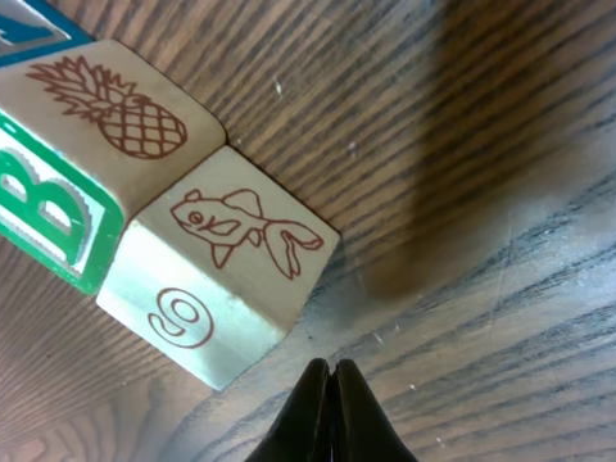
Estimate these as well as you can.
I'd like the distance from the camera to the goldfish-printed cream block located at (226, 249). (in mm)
I'd say 70 mm.
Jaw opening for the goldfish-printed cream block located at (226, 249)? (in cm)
I'd put it at 3.0 cm.
